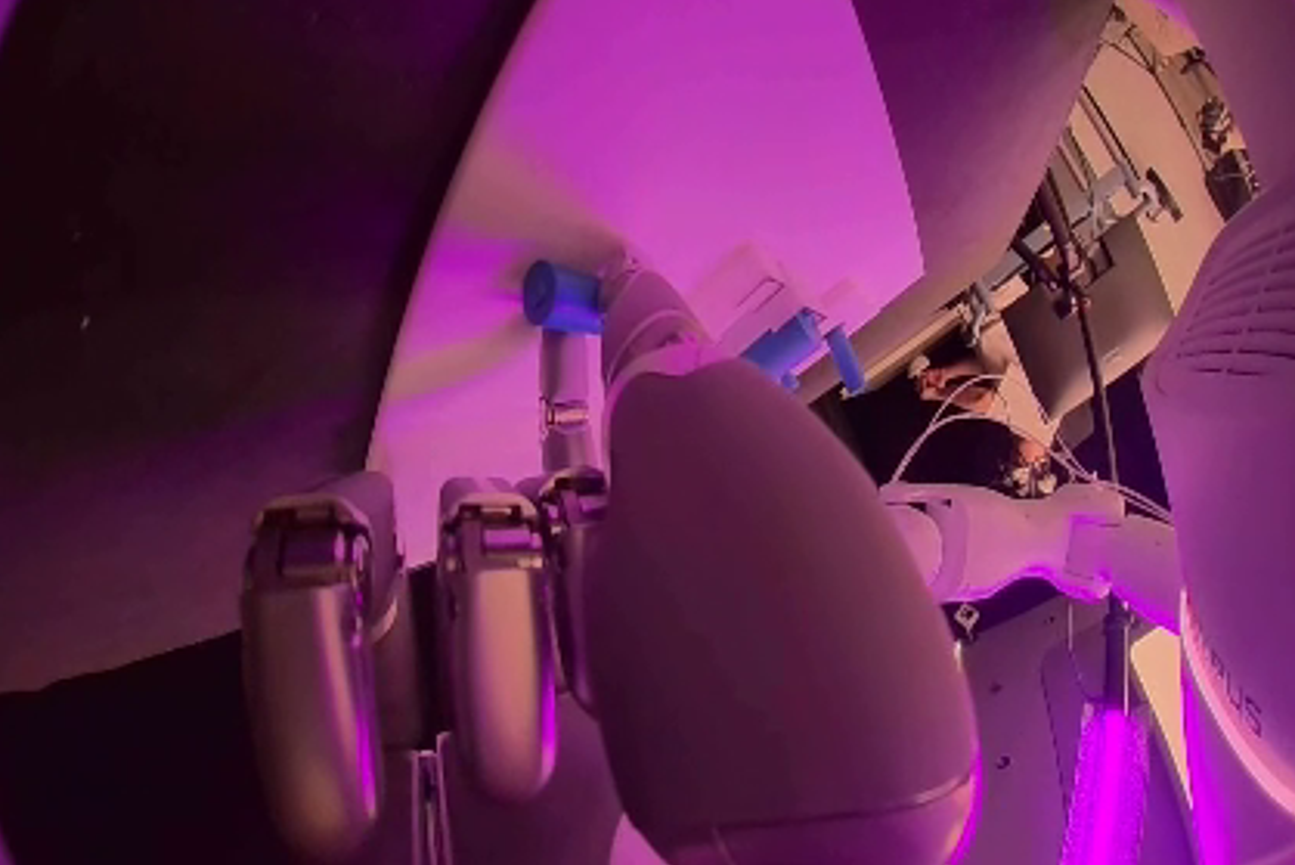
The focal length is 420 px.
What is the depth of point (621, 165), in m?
0.09
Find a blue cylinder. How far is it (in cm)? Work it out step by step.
Position in the image: (565, 299)
Edges: (525, 297), (599, 297)
Size in pixels = 599 − 525 = 74 px
Physical size ≈ 2.0 cm
Distance from the camera = focal length × physical size ÷ size in pixels = 420 × 2.0 ÷ 74 = 11.4 cm
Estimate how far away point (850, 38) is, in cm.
8.2
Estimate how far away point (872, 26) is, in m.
0.08
